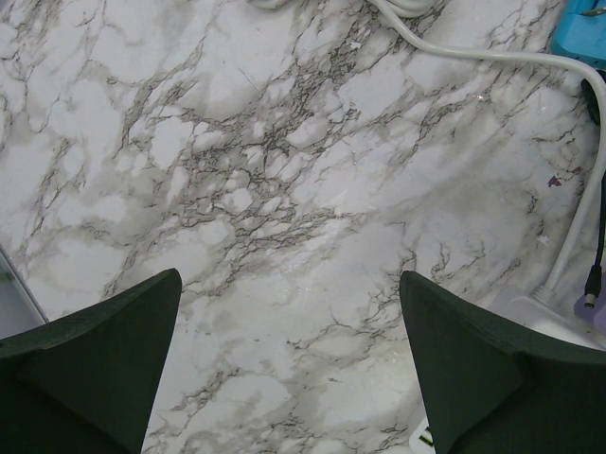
**If the robot collected items in top-down order as shown in the photo, which of the purple power strip at column 585, row 312 or the marble at column 287, row 156 would be collected later?**
the purple power strip

**In a horizontally flipped copy of this image, which side of the marble at column 287, row 156 would the purple power strip at column 585, row 312 be on, left or right?**
left

**Suppose I flip the picture like a mirror. Where does the marble at column 287, row 156 land relative to the purple power strip at column 585, row 312: left or right?**
right

